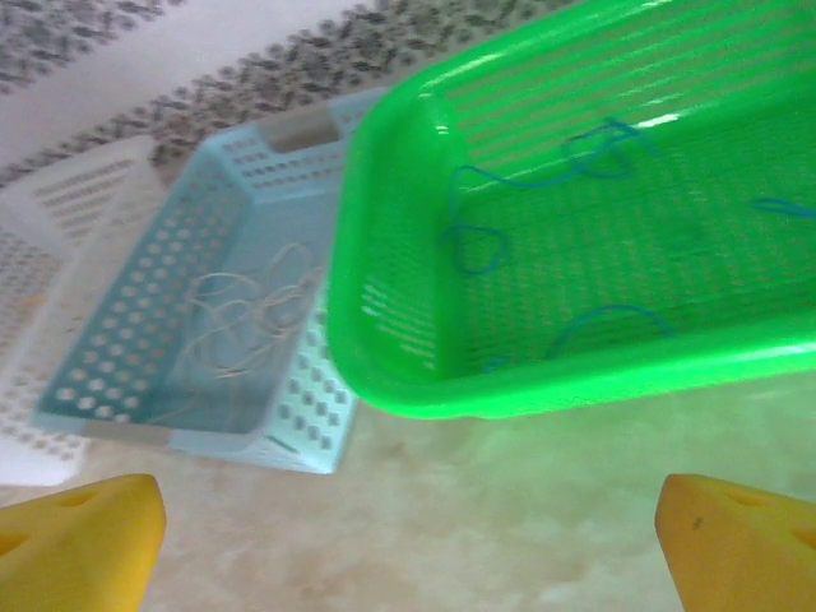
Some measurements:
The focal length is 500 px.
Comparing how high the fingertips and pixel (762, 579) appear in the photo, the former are higher.
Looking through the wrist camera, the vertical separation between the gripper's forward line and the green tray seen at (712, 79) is 0.07m up.
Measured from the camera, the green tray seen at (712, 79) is 0.33m away.
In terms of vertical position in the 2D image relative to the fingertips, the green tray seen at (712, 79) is further up.
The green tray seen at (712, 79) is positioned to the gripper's right.
